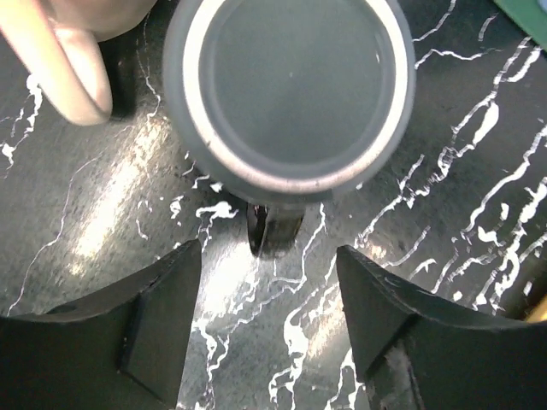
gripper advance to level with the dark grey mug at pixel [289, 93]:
13 millimetres
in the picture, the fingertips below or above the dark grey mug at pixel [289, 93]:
Below
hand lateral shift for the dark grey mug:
Right 6 millimetres
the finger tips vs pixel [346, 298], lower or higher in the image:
Higher
